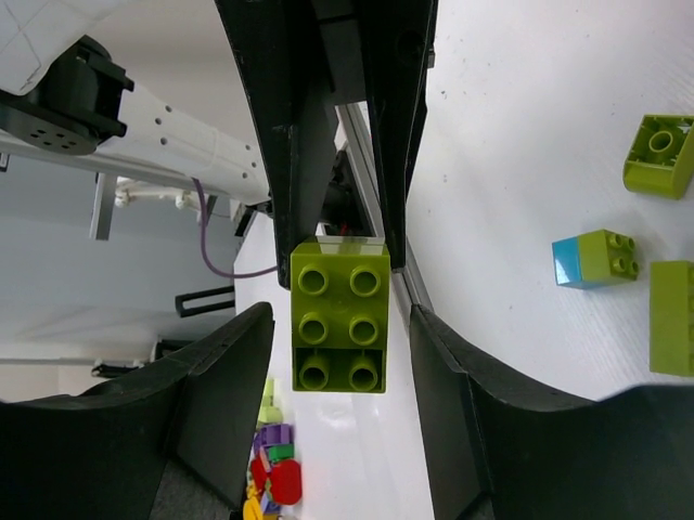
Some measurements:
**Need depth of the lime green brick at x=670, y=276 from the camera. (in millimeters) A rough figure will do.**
237 mm

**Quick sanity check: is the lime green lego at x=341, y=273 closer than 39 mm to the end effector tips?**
yes

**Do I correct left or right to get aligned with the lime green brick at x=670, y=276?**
right

